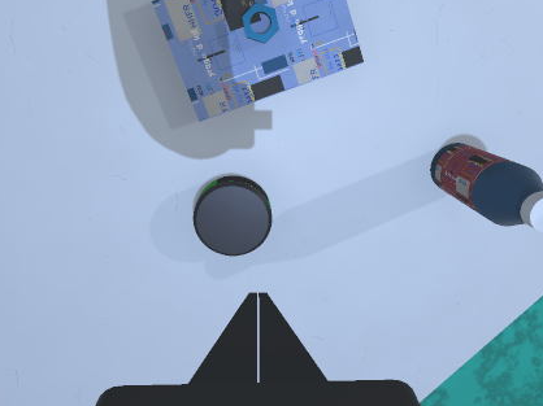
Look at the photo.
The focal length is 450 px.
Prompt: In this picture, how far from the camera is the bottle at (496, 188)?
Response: 15.1 inches

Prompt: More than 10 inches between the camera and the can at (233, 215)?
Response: yes

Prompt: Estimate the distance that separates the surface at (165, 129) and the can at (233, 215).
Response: 4.7 inches

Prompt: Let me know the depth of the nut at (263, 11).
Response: 16.4 inches

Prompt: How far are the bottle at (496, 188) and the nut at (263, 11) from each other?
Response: 10.4 inches

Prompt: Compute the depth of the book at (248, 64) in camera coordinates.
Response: 17.6 inches

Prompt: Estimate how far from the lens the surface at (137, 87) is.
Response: 18.5 inches

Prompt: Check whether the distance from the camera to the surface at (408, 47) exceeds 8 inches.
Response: yes

